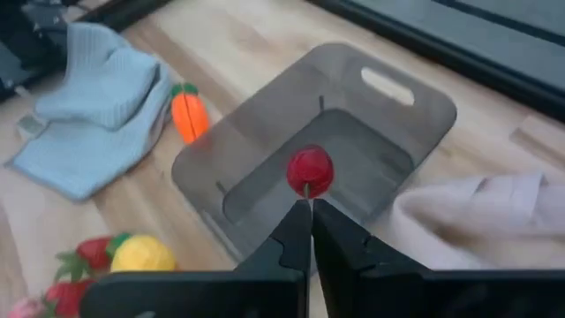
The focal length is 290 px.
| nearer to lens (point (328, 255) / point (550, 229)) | Point (328, 255). |
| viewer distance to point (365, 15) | 0.389 meters. |
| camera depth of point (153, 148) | 0.345 meters. |
